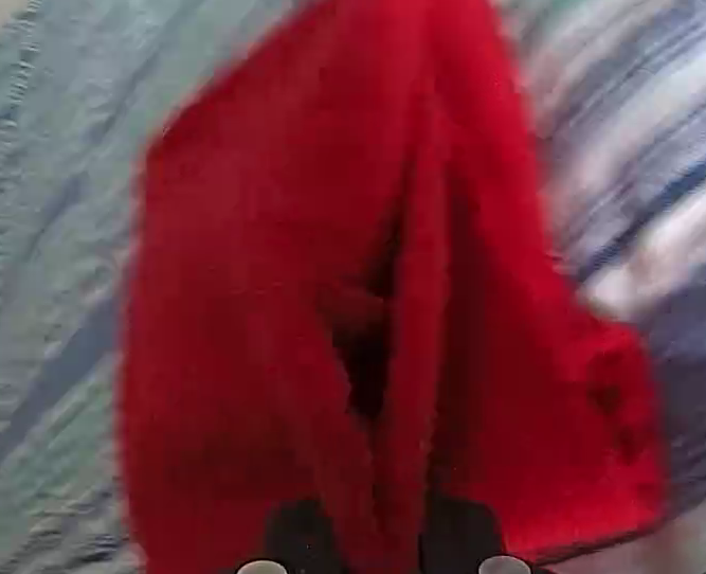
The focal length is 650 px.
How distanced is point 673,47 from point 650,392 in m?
0.083

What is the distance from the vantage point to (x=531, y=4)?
178 millimetres

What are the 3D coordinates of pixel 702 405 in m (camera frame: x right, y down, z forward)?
(0.068, 0.023, 0.114)

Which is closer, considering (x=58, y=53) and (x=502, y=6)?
(x=502, y=6)

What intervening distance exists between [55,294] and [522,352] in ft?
1.604

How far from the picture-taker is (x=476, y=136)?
149 millimetres

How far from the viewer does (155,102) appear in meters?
0.448

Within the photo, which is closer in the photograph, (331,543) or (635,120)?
(331,543)

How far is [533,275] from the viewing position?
0.135 meters

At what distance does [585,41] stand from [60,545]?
42.3 centimetres

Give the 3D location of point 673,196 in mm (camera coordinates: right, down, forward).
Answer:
(70, -20, 131)

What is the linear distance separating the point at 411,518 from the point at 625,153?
0.101 m

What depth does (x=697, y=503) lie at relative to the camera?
0.108 metres

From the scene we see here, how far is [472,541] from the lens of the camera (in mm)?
85

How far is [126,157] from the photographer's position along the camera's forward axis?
1.517 feet

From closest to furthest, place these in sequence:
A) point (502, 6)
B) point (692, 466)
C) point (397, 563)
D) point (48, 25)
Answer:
point (397, 563)
point (692, 466)
point (502, 6)
point (48, 25)

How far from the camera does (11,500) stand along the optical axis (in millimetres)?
505

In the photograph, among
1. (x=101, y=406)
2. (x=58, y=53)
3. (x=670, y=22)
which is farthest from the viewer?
(x=58, y=53)

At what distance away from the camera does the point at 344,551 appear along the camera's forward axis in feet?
0.282

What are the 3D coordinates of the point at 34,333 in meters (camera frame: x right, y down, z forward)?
(-0.294, 0.043, 0.553)

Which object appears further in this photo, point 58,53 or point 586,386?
point 58,53

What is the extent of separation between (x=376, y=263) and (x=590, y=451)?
6.0 centimetres
